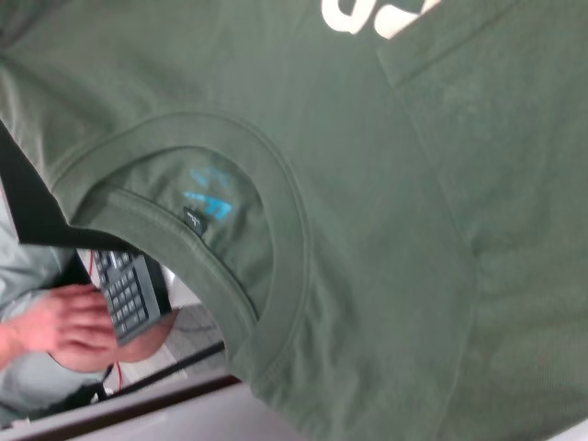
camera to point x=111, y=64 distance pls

41.2 cm

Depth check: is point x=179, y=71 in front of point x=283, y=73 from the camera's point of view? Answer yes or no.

no

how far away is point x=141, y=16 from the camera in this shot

38.6 cm

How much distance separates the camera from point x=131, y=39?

39.5 cm

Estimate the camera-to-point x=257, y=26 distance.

31.0 cm

